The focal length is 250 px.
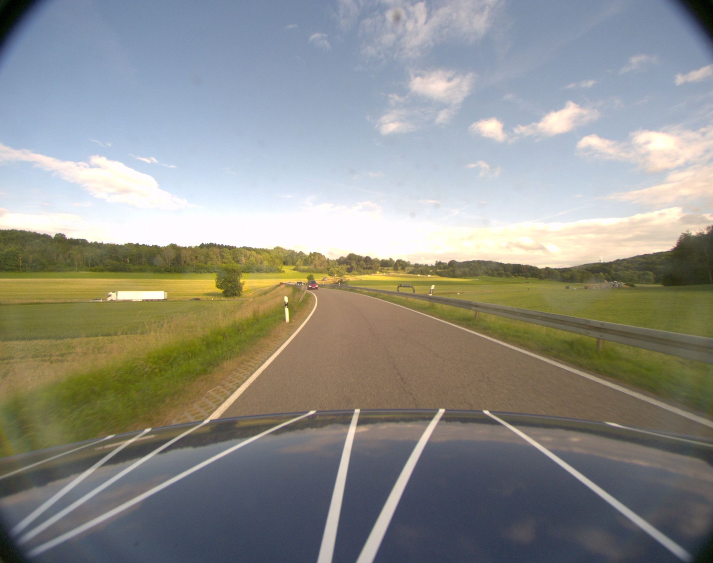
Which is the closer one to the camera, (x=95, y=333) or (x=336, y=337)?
(x=336, y=337)

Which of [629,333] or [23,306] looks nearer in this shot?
[629,333]

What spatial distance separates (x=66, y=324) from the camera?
114ft

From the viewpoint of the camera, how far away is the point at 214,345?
7.06m

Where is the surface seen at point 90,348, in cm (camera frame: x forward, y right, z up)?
(2252, -2409, -575)

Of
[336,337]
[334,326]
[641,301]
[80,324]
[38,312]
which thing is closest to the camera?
[336,337]

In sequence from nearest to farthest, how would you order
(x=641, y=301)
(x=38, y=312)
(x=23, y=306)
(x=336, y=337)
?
(x=336, y=337)
(x=38, y=312)
(x=641, y=301)
(x=23, y=306)

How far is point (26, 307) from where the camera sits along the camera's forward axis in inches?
2354

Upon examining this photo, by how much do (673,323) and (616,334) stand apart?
1499 cm

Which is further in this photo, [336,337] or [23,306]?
[23,306]

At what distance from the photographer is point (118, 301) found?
78809mm

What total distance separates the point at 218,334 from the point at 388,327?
5.56 m

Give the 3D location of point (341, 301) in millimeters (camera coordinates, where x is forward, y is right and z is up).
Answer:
(20793, -1350, -1416)

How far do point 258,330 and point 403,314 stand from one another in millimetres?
6521

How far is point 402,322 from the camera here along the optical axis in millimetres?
9743

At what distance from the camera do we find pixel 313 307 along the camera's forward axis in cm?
1726

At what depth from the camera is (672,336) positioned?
2691cm

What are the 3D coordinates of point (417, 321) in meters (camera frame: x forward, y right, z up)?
(9.86, 2.34, -1.47)

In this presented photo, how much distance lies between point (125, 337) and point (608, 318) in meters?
64.6

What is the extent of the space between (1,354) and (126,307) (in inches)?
1971

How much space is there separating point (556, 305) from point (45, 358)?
7589 cm

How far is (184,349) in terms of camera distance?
19.2 feet

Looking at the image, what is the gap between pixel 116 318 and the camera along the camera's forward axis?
4125cm
